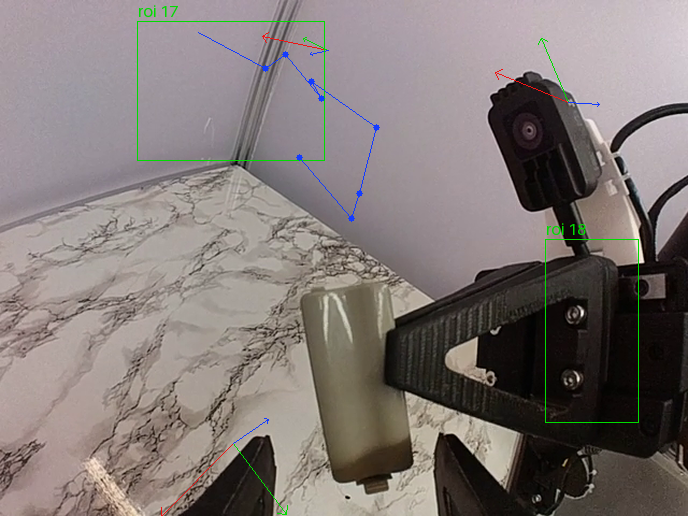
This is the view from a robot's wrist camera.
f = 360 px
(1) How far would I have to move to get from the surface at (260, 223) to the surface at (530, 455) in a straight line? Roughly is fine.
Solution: approx 54 cm
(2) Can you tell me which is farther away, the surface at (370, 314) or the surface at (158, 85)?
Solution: the surface at (158, 85)
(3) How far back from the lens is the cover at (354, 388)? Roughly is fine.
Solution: About 9 cm from the camera.
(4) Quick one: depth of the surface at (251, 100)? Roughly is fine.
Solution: 69 cm from the camera.
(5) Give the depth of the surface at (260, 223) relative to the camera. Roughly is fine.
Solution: Estimated at 60 cm.
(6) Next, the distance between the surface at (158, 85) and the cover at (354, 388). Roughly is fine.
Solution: About 61 cm, straight-line.
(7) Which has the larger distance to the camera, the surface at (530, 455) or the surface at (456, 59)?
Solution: The more distant is the surface at (456, 59).
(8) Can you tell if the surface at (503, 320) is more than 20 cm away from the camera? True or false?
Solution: false
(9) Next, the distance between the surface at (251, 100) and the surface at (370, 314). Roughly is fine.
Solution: About 73 cm, straight-line.
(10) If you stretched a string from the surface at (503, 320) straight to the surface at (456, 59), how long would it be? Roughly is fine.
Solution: Estimated: 54 cm.
